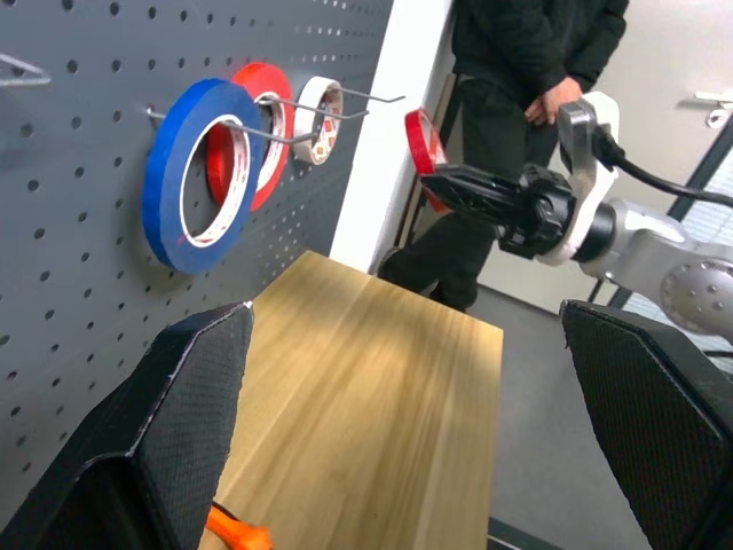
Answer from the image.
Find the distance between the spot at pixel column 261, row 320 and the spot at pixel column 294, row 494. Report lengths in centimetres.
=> Around 19.1 centimetres
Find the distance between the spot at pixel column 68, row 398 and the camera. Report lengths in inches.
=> Around 10.4 inches
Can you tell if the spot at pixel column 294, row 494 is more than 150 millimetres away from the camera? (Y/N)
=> Y
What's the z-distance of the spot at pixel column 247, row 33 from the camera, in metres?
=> Around 0.292 metres
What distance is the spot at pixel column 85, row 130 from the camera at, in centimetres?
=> Around 20.2 centimetres
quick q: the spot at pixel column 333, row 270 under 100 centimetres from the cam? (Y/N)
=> Y
